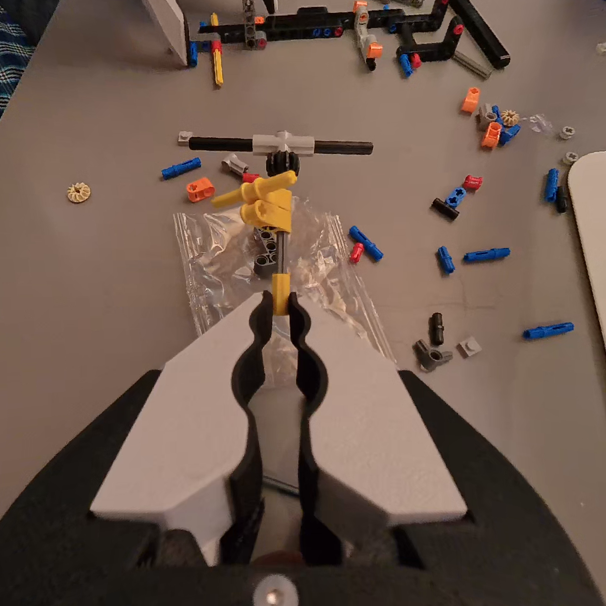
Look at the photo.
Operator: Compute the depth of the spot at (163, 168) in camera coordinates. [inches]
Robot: 9.3 inches
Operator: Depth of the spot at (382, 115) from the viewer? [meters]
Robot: 0.267 meters
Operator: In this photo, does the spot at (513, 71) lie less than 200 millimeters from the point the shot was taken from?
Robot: No
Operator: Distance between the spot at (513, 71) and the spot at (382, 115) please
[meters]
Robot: 0.106 meters
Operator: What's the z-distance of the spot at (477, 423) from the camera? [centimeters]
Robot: 18.0 centimeters
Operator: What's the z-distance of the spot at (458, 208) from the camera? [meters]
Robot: 0.237 meters
